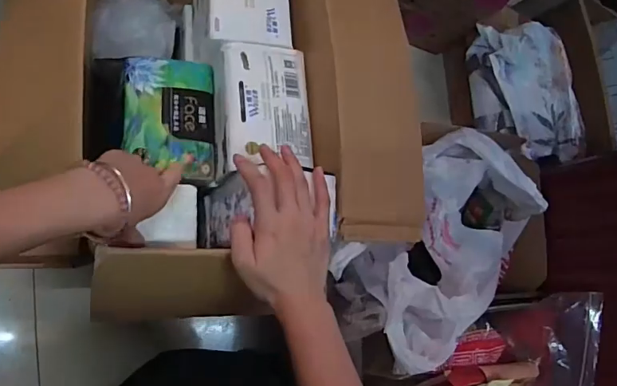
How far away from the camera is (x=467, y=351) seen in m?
0.551

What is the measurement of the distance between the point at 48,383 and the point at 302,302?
40.8 cm

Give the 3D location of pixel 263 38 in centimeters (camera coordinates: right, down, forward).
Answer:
(-4.1, -16.3, 50.1)

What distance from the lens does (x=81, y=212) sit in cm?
30.8

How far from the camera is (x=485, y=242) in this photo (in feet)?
2.125

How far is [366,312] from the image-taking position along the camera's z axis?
0.522 metres

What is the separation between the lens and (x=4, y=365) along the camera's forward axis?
534 millimetres

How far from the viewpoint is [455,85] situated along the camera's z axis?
2.829ft

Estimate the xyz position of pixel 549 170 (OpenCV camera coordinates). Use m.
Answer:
(0.361, -0.046, 0.666)

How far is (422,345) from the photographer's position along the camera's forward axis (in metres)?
0.472

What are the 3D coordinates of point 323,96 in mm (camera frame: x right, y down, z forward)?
(18, -98, 499)

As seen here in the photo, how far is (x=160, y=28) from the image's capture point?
0.577m

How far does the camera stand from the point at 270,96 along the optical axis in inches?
19.34
